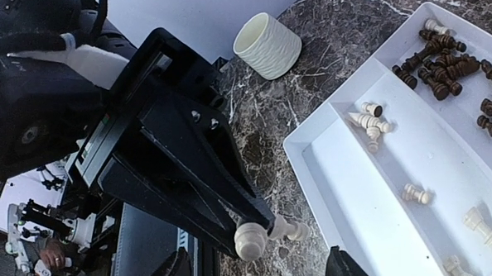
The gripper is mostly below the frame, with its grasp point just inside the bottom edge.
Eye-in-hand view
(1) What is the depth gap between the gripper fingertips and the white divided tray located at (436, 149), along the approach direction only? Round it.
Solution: 6 inches.
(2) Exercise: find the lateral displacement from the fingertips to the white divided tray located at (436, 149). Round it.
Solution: Right by 7 inches.
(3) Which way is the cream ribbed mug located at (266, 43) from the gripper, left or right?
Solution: Right.
